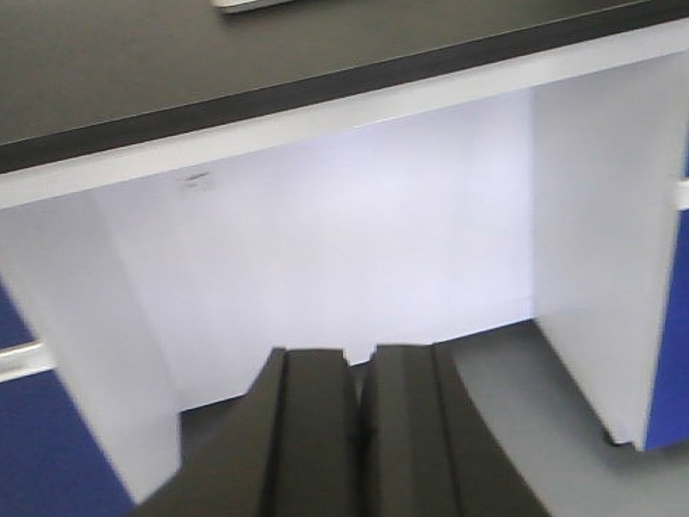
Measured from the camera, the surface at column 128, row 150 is 21.9 inches away.
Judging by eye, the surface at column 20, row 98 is 22.9 inches from the camera.
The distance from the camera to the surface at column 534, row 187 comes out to 44.6 inches.
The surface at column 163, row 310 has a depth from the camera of 45.2 inches.
